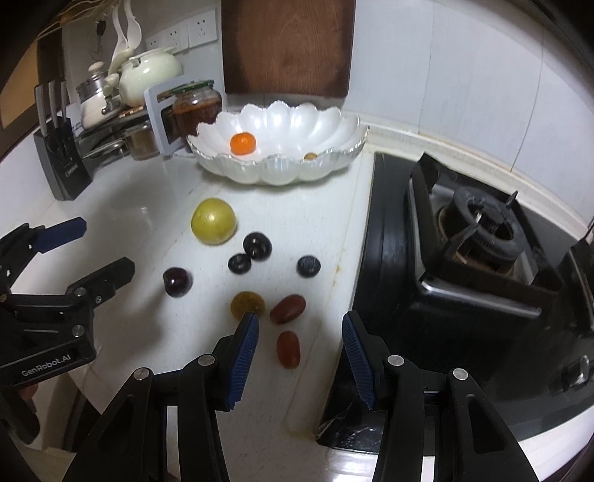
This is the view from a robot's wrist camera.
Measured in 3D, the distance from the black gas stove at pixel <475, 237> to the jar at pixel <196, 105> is 0.471 metres.
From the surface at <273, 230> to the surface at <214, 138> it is 0.240 metres.
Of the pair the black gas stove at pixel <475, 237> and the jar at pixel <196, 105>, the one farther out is the jar.
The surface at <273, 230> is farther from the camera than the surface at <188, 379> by 0.192 metres.
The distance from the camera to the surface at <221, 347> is 0.084 metres.
